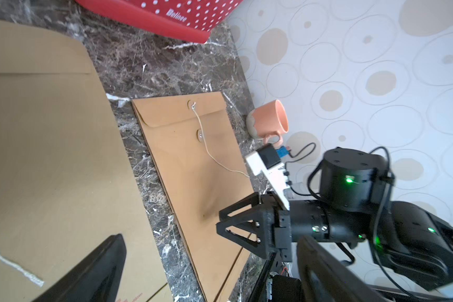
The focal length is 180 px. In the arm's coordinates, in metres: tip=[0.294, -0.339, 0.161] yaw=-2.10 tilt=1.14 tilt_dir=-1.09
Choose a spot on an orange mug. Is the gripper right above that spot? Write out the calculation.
Orange mug: pixel (267, 119)
Spot straight below the gripper: (102, 236)
Gap right in the image ~ 0.327 m
Gap up in the image ~ 0.251 m
Image right, in the arm's axes = (cos(yaw), sin(yaw)) = (cos(-2.10), sin(-2.10)) = (-0.505, -0.863)
Image up, in the arm's axes = (-sin(yaw), cos(yaw)) = (0.863, -0.505)
Move = gap right * image right + gap up * image up = 0.327 * (-0.505, -0.863) + 0.251 * (0.863, -0.505) = (0.051, -0.409) m
Target = tip + move = (0.294, -0.339) + (0.051, -0.409) = (0.345, -0.748) m
Length of the move = sqrt(0.051**2 + (-0.409)**2) = 0.412 m
Lined up (within 0.02 m)? 0.412 >= 0.02, so no
